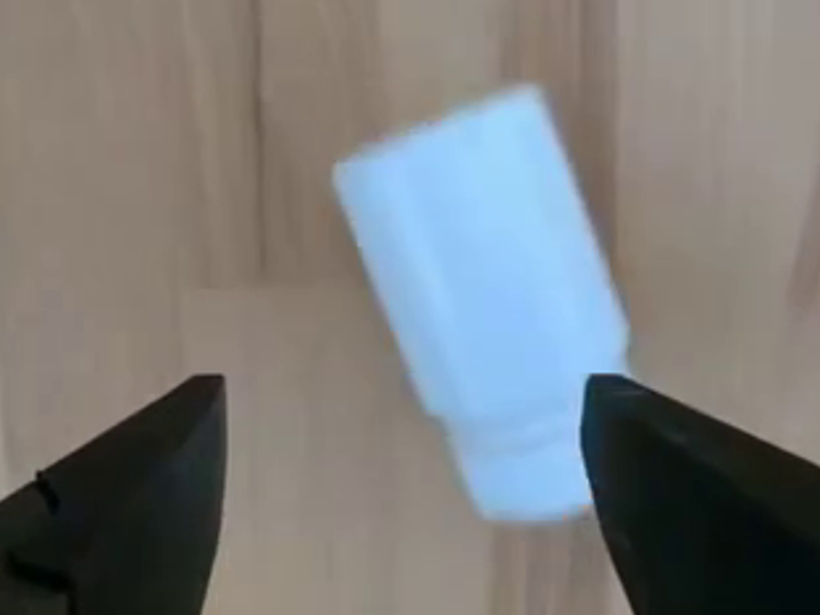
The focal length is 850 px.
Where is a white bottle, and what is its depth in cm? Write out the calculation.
Position in the image: (458, 193)
Edge pixels: (432, 124), (581, 512)
Size in pixels = √((581 - 432)² + (512 - 124)²) = 416 px
Actual size ≈ 8.8 cm
Depth = focal length · actual size / size in pixels = 850 · 8.8 / 416 = 18.0 cm
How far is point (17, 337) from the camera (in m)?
0.201
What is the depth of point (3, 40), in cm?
18.7
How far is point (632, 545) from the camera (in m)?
0.090
